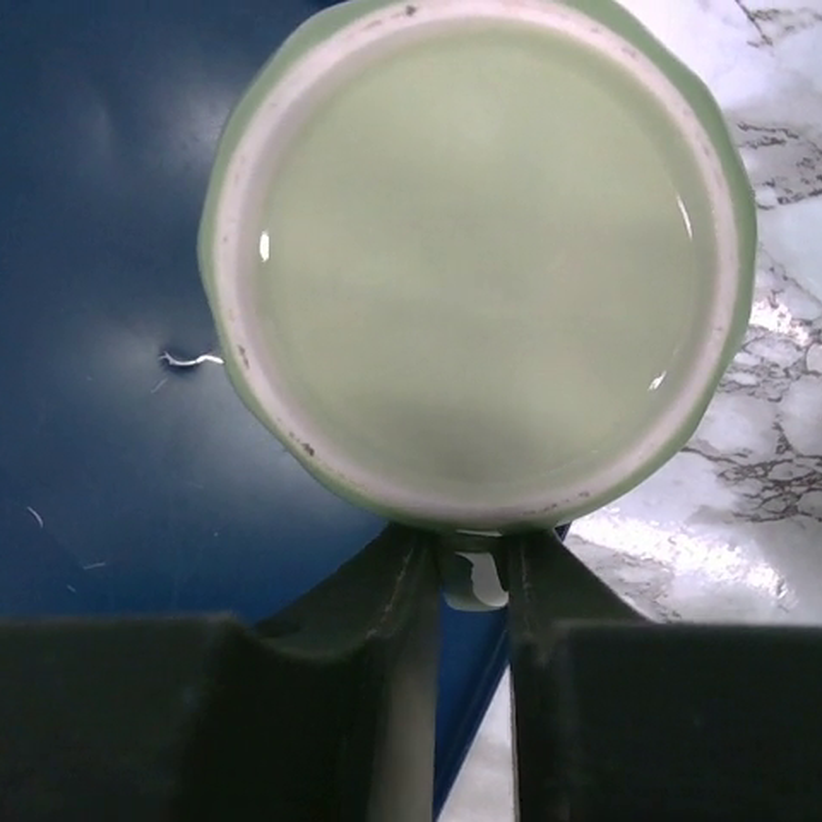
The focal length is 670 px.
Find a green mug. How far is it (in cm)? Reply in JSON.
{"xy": [476, 244], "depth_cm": 9.2}
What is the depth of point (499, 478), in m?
0.10
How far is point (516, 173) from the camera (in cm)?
9.1
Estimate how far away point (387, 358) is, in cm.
9.5
